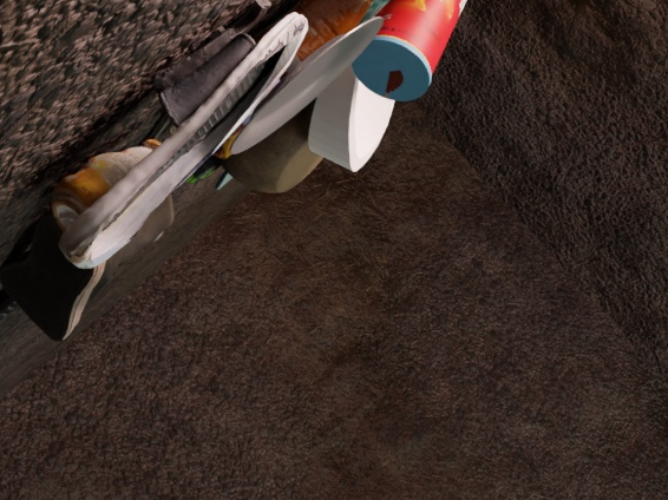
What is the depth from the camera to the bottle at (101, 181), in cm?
90.7
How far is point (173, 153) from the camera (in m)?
0.805
